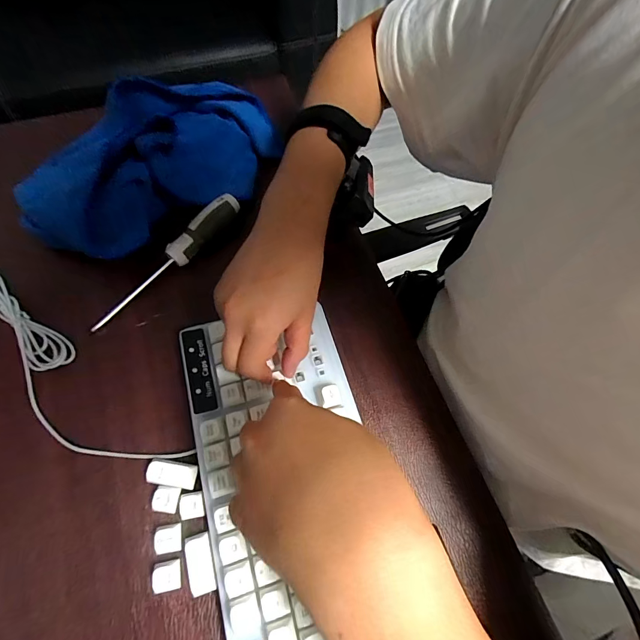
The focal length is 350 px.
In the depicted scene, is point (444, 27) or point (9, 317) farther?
point (9, 317)

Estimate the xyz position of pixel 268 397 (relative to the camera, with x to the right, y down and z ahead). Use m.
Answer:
(-0.041, 0.063, 0.284)

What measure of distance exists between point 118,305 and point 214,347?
0.105 metres

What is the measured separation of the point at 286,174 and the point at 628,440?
0.267 meters

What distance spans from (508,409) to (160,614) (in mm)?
277

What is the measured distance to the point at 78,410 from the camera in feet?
0.947

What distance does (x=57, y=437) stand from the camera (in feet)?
0.910

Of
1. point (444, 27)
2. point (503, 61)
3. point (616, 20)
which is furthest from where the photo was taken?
point (444, 27)

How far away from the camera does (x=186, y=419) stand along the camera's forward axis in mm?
299

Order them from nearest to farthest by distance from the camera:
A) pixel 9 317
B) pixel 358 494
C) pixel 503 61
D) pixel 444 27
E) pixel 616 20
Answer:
pixel 358 494, pixel 616 20, pixel 503 61, pixel 444 27, pixel 9 317

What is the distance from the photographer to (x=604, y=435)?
7.13 inches

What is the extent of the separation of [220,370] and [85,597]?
177 mm

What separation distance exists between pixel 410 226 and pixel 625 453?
0.414 metres

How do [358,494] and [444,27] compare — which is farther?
[444,27]

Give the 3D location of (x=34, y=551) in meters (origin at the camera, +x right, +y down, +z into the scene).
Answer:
(-0.205, 0.166, 0.253)

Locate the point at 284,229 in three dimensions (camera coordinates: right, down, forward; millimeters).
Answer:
(-25, -63, 247)

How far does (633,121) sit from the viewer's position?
16.3 centimetres

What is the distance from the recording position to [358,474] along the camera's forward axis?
0.139m

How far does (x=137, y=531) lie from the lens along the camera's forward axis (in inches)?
10.21

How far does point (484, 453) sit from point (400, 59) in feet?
1.121

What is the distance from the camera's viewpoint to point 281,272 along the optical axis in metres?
0.240

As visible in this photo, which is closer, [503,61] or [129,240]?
[503,61]

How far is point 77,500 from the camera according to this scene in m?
0.263
